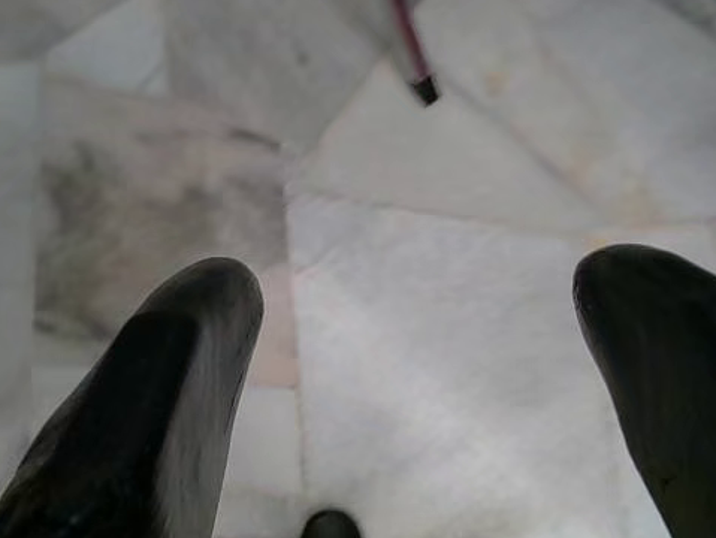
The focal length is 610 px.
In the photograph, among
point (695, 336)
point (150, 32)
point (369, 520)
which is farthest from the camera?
point (150, 32)

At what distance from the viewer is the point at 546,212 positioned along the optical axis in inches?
27.48

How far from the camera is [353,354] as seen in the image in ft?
2.17

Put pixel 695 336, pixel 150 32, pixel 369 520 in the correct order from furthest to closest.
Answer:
pixel 150 32 → pixel 369 520 → pixel 695 336

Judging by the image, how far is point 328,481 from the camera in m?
0.63

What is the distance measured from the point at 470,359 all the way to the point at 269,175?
0.31 metres

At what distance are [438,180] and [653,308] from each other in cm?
63.9

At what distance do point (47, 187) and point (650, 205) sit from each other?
74.0 centimetres

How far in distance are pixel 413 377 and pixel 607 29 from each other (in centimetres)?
51.4

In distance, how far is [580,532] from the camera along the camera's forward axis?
61.9 cm

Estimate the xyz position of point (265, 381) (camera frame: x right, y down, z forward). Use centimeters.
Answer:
(-10.1, 12.4, 65.6)

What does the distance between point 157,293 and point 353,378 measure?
585 millimetres

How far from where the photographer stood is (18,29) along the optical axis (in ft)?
2.67

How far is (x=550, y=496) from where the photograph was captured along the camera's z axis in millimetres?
625

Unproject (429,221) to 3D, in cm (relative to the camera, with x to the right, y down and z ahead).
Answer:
(8.2, -5.3, 69.6)

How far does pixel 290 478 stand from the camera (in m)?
0.63

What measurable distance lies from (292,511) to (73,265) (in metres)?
0.39

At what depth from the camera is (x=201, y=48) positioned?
0.78m

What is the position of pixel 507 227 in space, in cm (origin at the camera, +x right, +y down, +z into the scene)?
(16.9, -4.6, 69.3)

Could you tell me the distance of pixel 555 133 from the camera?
0.73 m

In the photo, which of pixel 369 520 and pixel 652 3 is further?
pixel 652 3

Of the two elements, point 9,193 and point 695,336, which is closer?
point 695,336

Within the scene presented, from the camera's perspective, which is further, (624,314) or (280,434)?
(280,434)
